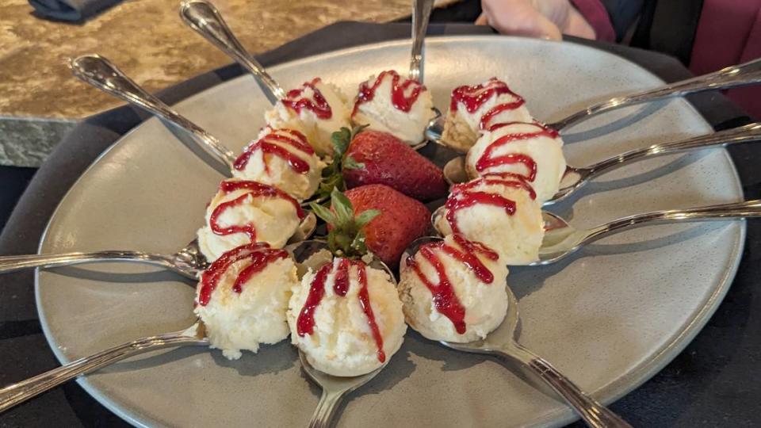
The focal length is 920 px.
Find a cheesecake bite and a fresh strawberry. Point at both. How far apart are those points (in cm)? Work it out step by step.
Cheesecake bite: pixel (346, 318), depth ≈ 34.8 cm
Fresh strawberry: pixel (372, 223), depth ≈ 39.4 cm
Difference across the image ≈ 3.7 cm
Depth difference = 39.4 − 34.8 = 4.6 cm
Straight-line distance = √(difference across the image² + depth difference²) = √(3.7² + 4.6²) = 5.9 cm
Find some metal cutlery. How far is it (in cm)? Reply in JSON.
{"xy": [143, 101], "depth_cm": 49.0}
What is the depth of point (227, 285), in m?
0.361
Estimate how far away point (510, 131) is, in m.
0.418
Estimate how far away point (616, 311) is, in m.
0.363
